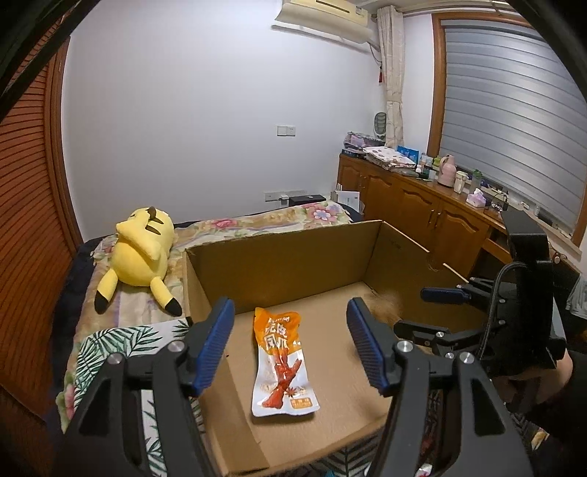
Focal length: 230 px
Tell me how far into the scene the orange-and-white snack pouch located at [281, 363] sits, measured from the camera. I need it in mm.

243

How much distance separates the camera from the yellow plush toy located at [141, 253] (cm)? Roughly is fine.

63

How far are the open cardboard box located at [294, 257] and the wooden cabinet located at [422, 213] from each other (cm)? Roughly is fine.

142

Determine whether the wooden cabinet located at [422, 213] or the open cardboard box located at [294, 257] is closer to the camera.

open cardboard box

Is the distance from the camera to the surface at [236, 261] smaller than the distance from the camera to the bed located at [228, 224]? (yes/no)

Yes

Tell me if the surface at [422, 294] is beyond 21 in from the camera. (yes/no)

No

